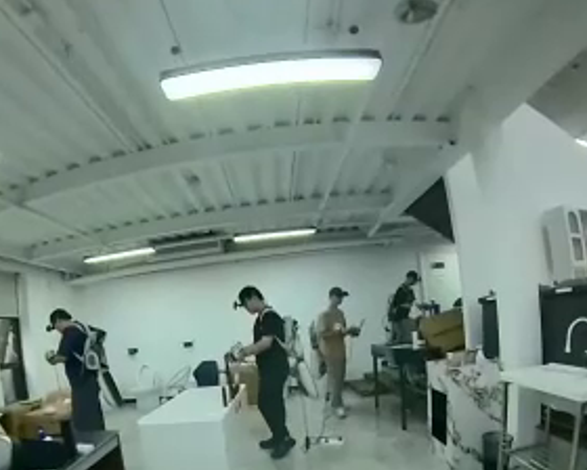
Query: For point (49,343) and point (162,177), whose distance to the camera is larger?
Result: point (49,343)
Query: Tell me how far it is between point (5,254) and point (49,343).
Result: 1.69 meters
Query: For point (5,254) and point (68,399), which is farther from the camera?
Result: point (5,254)
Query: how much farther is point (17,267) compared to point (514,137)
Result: 1.11 meters
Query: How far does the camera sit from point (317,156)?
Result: 3.55 meters
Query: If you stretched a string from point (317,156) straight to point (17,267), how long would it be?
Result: 4.85 meters
